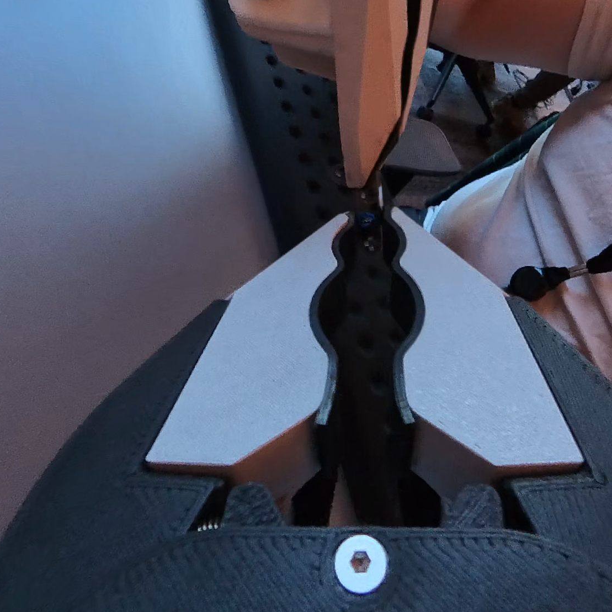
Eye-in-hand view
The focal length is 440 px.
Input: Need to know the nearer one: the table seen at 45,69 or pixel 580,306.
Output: table seen at 45,69
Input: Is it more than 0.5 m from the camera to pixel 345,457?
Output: no
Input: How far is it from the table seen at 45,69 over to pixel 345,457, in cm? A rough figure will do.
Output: 26
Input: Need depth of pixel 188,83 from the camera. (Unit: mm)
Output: 295
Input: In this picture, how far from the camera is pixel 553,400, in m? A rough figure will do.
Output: 0.07
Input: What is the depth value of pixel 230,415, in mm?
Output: 77
